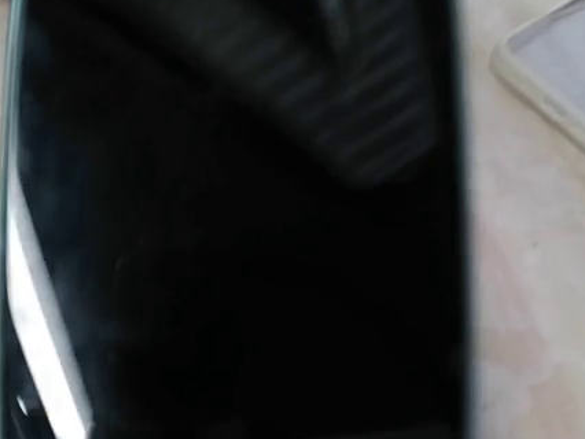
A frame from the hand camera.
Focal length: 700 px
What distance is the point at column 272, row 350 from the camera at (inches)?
3.8
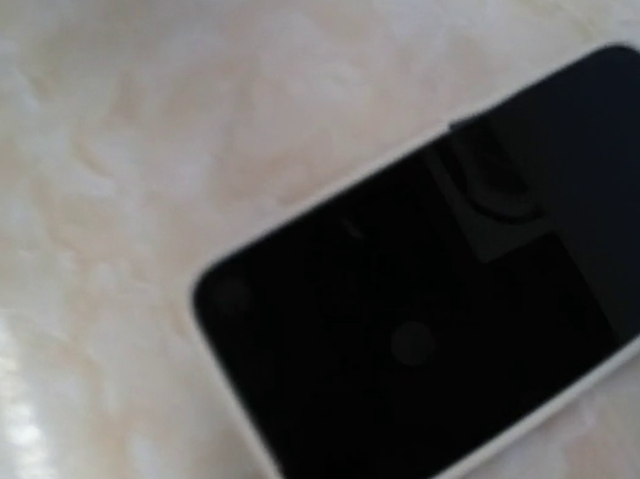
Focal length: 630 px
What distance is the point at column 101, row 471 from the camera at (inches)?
5.7
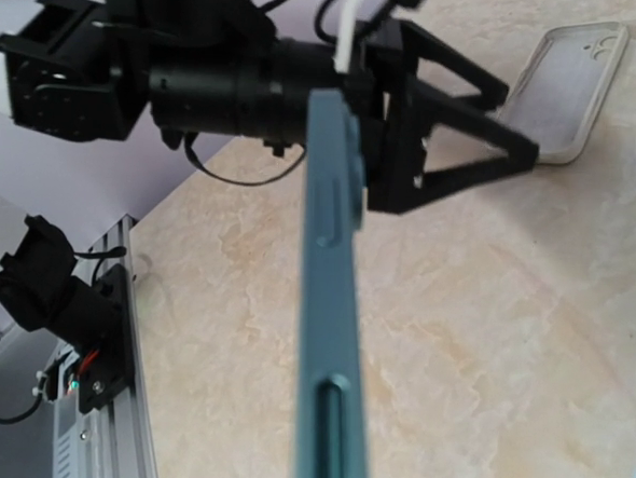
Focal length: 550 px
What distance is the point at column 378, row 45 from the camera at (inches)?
11.2
